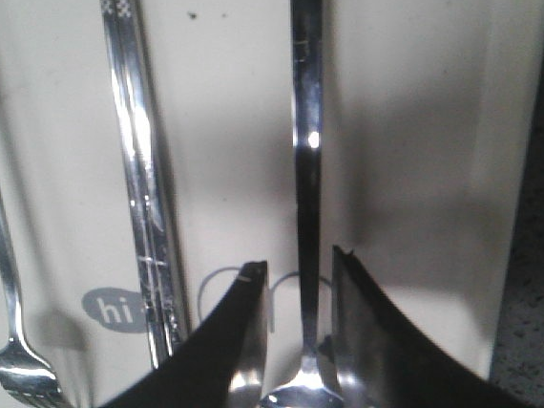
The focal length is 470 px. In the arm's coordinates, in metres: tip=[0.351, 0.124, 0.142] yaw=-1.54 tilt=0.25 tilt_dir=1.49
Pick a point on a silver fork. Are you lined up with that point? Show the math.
Silver fork: pixel (27, 376)
Where the gripper would land: (321, 254)
Error right in the image ≈ -0.096 m
Error up in the image ≈ -0.045 m
Image right, in the arm's axes = (cos(yaw), sin(yaw)) = (cos(-1.54), sin(-1.54)) = (0.031, -1.000)
Image up, in the arm's axes = (-sin(yaw), cos(yaw)) = (1.000, 0.031)
Move = error right × image right + error up × image up = -0.096 × (0.031, -1.000) + (-0.045) × (1.000, 0.031) = (-0.048, 0.095) m
New position = tip + move = (0.351, 0.124) + (-0.048, 0.095) = (0.303, 0.219) m
Length of the move = √((-0.048)² + 0.095²) = 0.106 m
Lined up (within 0.02 m)? 0.106 ≥ 0.02, so no
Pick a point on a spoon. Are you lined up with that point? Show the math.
Spoon: pixel (307, 391)
Where the gripper would land: (321, 254)
Error right in the image ≈ -0.004 m
Error up in the image ≈ -0.048 m
Image right, in the arm's axes = (cos(yaw), sin(yaw)) = (cos(-1.54), sin(-1.54)) = (0.031, -1.000)
Image up, in the arm's axes = (-sin(yaw), cos(yaw)) = (1.000, 0.031)
Move = error right × image right + error up × image up = -0.004 × (0.031, -1.000) + (-0.048) × (1.000, 0.031) = (-0.048, 0.003) m
New position = tip + move = (0.351, 0.124) + (-0.048, 0.003) = (0.303, 0.127) m
Length of the move = √((-0.048)² + 0.003²) = 0.048 m
Lined up (within 0.02 m)? 0.048 ≥ 0.02, so no
